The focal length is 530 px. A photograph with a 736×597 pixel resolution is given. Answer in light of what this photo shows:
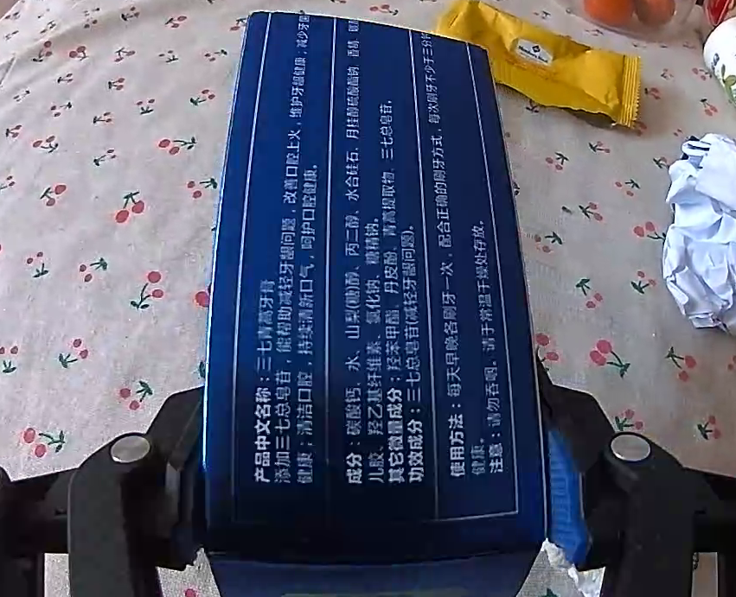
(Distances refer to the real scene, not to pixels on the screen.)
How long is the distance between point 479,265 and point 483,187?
1.8 centimetres

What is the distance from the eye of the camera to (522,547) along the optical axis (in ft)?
0.26

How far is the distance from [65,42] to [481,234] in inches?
12.90

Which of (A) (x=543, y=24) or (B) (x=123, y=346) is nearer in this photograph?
(B) (x=123, y=346)

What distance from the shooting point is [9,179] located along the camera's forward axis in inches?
8.95

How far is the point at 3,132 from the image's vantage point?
9.59 inches

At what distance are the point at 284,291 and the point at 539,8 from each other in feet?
1.12

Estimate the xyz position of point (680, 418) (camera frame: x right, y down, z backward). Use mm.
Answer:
(124, 53, -185)

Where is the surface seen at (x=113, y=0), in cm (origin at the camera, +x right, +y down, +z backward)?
(-19.0, -20.9, -31.2)

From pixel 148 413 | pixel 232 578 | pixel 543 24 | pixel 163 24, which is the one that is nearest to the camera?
pixel 232 578

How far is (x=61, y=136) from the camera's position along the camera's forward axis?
0.24 meters

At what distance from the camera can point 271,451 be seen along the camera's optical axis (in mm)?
83

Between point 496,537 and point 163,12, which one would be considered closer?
point 496,537

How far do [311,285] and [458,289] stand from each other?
0.087ft

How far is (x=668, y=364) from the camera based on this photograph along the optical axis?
0.649 ft

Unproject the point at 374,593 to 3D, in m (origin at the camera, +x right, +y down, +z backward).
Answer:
(0.001, 0.053, -0.084)

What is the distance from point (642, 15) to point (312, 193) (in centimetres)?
34.9

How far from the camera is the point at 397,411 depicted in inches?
3.45

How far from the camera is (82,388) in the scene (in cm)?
17.9

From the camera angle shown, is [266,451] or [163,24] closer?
[266,451]

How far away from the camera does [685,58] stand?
315mm

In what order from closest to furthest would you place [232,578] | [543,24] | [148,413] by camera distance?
1. [232,578]
2. [148,413]
3. [543,24]

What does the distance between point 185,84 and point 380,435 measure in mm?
248
